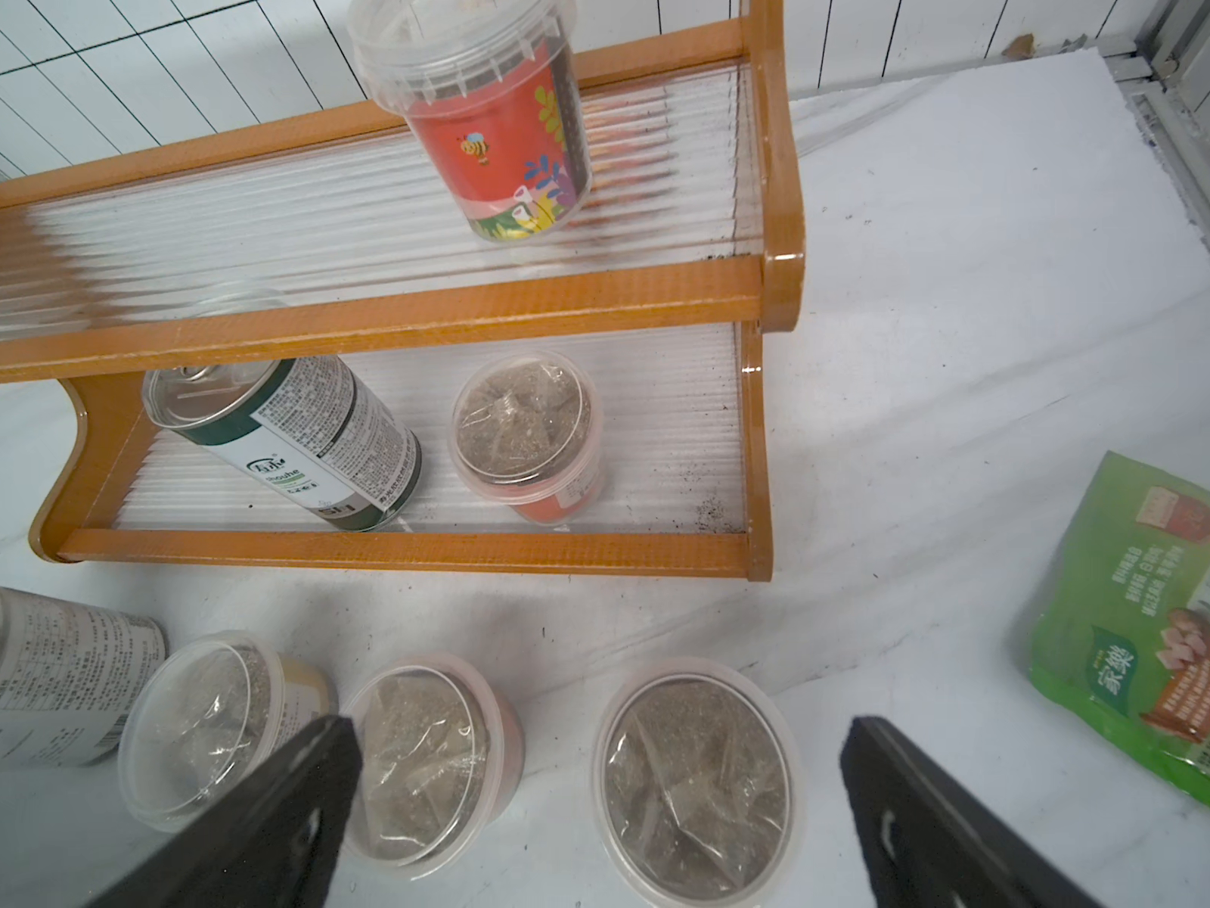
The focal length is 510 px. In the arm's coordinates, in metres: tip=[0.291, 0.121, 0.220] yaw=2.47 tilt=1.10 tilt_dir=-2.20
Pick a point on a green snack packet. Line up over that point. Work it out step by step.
Green snack packet: at (1191, 629)
Where the gripper would land: (635, 804)
Offset right in the picture ≈ 0.259 m
Offset up in the picture ≈ 0.064 m
Picture right, in the arm's axes = (cos(yaw), sin(yaw)) = (cos(2.47), sin(2.47)) = (-0.783, 0.622)
Picture up, in the arm's axes = (-sin(yaw), cos(yaw)) = (-0.622, -0.783)
Move = offset right × picture right + offset up × picture up = 0.259 × (-0.783, 0.622) + 0.064 × (-0.622, -0.783) = (-0.243, 0.111) m
Goal = tip + move = (0.291, 0.121) + (-0.243, 0.111) = (0.048, 0.232) m
Distance to move = √((-0.243)² + 0.111²) = 0.267 m
Already lined up (within 0.02 m)? 0.267 ≥ 0.02, so no
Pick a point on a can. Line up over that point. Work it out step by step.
Can: at (22, 673)
Where the gripper would land: (635, 804)
Offset right in the picture ≈ -0.306 m
Offset up in the picture ≈ 0.052 m
Picture right, in the arm's axes = (cos(yaw), sin(yaw)) = (cos(2.47), sin(2.47)) = (-0.783, 0.622)
Picture up, in the arm's axes = (-sin(yaw), cos(yaw)) = (-0.622, -0.783)
Move = offset right × picture right + offset up × picture up = -0.306 × (-0.783, 0.622) + 0.052 × (-0.622, -0.783) = (0.207, -0.231) m
Goal = tip + move = (0.291, 0.121) + (0.207, -0.231) = (0.498, -0.110) m
Distance to move = √(0.207² + (-0.231)²) = 0.310 m
Already lined up (within 0.02 m)? 0.310 ≥ 0.02, so no
